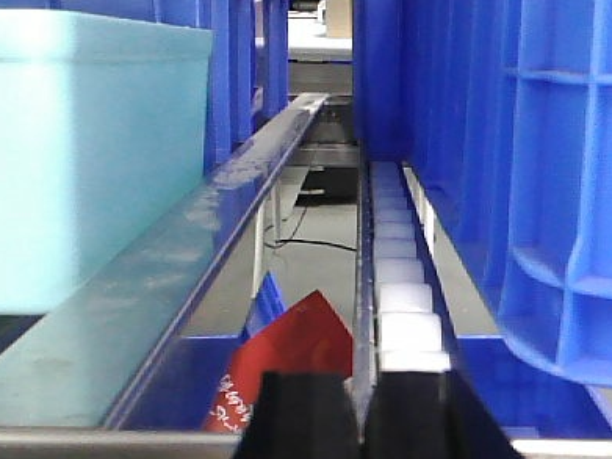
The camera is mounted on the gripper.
In this photo, does the spot at (414, 138) lie less than 100 centimeters from the point the shot was taken from? Answer yes or no.
=> Yes
Tell me if the spot at (194, 271) is nearer to the camera than 70 centimeters. Answer yes or no.
=> Yes
Pick the nearer of the spot at (158, 204) and the spot at (24, 243).
=> The spot at (24, 243)
What distance is the spot at (122, 0) from the camera at?
=> 47.2 centimeters
Checking: how far is the spot at (565, 27) from my camera right now?
=> 21.6 centimeters
